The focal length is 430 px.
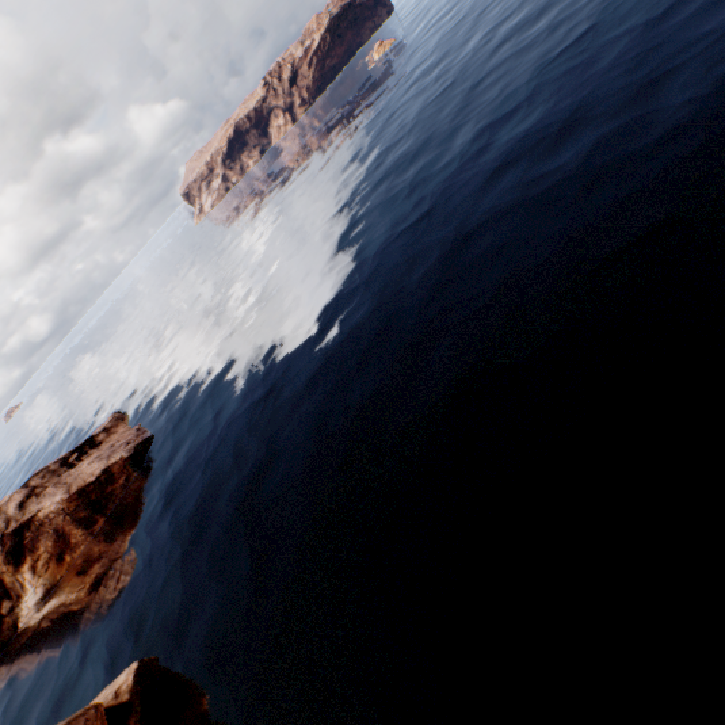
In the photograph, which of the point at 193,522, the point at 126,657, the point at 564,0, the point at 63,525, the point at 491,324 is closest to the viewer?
the point at 491,324

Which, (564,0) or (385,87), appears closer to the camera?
(564,0)

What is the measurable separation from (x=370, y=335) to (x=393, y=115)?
157ft

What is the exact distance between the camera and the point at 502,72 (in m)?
45.0

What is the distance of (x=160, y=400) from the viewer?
56231mm

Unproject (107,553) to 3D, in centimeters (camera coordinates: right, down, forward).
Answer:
(-2269, 1709, 3765)

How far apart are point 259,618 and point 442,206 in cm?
3113

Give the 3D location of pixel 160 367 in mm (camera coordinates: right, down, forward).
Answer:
(-31253, 1035, 67160)

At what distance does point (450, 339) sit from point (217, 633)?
2007 cm

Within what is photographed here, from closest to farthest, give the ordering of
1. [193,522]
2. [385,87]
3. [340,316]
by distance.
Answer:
[193,522] → [340,316] → [385,87]

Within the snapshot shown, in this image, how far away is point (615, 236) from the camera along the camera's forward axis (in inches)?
817

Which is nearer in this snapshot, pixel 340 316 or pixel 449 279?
pixel 449 279

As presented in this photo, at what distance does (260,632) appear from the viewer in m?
20.1

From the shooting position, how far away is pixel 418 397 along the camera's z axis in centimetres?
2303

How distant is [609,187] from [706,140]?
413cm

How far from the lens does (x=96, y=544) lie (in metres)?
40.9

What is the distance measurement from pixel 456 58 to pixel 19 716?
81.7 meters

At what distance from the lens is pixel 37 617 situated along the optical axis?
39.7 m

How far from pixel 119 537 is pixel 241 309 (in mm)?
29595

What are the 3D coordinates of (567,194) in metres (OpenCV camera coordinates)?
(11.67, -9.50, 25.36)

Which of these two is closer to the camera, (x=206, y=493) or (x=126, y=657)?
(x=126, y=657)

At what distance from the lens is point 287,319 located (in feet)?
142

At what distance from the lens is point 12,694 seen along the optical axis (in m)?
33.3
